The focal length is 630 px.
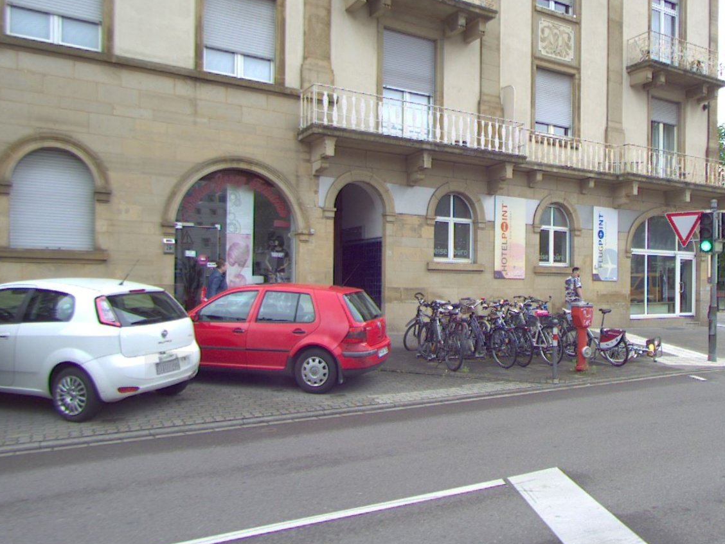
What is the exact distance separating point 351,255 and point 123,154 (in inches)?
274

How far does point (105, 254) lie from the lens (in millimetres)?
13061

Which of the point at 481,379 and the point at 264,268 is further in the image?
the point at 264,268

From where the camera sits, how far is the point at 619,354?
11315 millimetres

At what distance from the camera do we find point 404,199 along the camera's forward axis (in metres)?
16.0

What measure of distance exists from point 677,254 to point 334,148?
43.9 feet

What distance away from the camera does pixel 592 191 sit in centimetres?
1909

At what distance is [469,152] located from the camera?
15.8 m

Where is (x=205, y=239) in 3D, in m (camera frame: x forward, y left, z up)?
(19.50, 4.60, 0.93)

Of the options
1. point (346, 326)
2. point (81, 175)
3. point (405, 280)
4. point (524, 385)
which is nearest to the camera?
point (346, 326)

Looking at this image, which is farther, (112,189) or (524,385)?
(112,189)

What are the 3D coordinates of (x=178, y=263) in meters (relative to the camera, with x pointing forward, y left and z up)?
(19.11, 5.29, 0.22)

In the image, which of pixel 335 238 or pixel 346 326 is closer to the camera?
pixel 346 326

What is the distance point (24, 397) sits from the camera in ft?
27.6

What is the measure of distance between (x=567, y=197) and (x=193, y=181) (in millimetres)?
10663

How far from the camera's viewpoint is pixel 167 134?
13.6 metres

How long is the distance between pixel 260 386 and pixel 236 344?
0.67 meters

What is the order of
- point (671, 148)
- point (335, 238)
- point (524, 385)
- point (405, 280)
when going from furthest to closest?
point (671, 148) → point (335, 238) → point (405, 280) → point (524, 385)

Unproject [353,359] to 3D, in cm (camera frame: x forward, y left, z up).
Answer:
(879, 10, -116)

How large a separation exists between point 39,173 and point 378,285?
750 centimetres

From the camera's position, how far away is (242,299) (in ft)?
35.2

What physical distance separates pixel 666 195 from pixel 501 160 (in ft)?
24.8

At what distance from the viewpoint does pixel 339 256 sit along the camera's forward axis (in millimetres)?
18204
